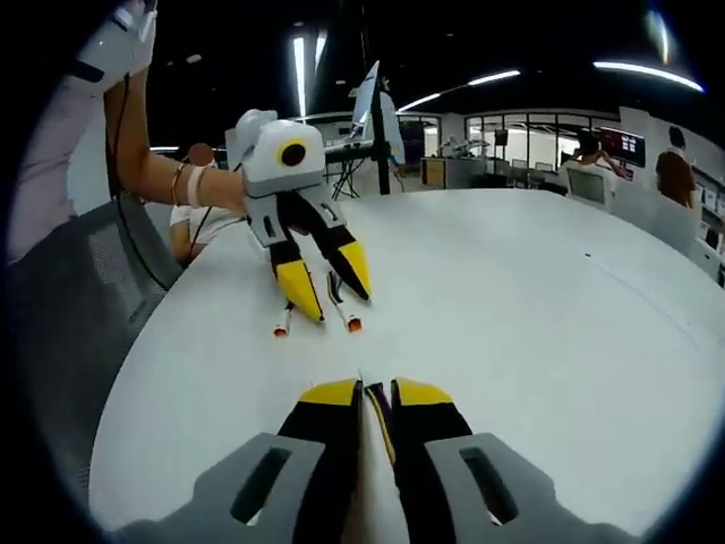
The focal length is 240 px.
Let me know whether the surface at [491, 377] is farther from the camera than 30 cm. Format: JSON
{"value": false}
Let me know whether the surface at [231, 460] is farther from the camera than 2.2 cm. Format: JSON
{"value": true}
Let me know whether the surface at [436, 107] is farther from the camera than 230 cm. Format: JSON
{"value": true}
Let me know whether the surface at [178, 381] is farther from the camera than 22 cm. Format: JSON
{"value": false}
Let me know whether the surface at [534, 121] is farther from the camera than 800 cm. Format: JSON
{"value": false}
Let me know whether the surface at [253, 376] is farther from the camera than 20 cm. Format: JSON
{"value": false}
